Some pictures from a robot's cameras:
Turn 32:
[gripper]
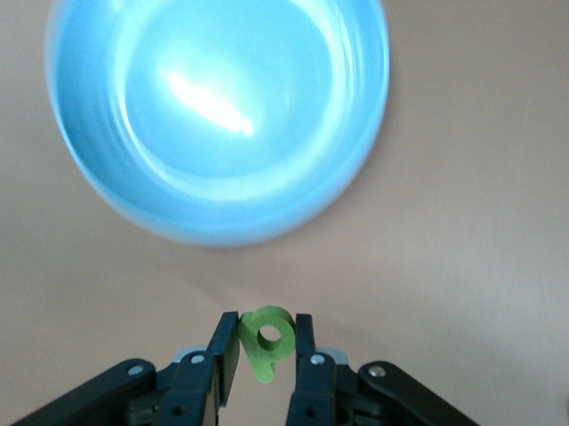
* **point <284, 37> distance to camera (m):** 0.218
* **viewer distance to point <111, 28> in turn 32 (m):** 0.218
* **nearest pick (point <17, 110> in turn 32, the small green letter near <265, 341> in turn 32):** small green letter near <265, 341> in turn 32
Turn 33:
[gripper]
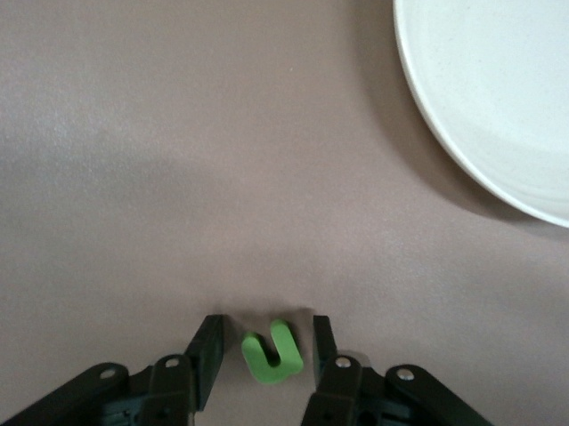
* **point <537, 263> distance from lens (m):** 0.172
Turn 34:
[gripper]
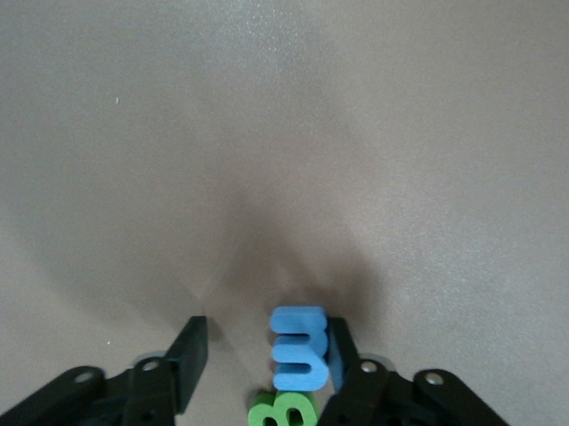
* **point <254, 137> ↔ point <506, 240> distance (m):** 0.109
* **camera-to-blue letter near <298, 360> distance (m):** 0.142
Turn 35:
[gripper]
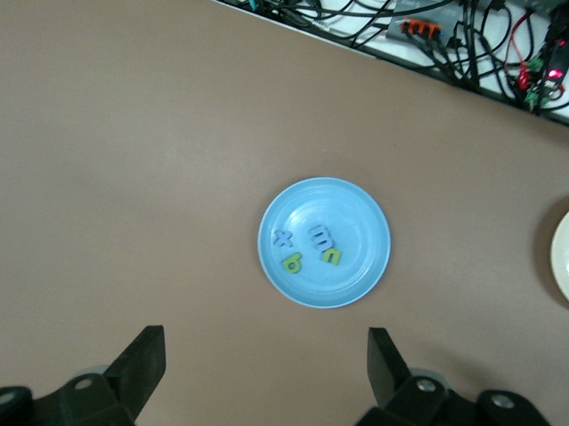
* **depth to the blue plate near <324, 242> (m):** 0.542
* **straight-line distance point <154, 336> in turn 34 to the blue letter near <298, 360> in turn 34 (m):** 0.068
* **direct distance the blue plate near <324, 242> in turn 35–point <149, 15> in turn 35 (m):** 0.491
